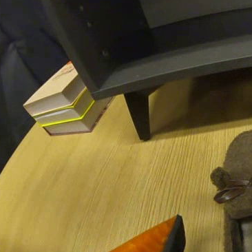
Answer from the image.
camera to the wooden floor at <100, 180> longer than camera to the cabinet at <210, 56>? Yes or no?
Yes.
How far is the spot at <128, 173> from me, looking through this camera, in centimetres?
About 32.0 centimetres.
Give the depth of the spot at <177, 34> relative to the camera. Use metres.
About 0.355 metres.
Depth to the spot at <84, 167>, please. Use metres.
About 0.388 metres.
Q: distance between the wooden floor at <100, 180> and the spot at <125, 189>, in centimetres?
About 5.6 centimetres.
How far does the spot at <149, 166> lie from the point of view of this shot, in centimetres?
About 30.9 centimetres.
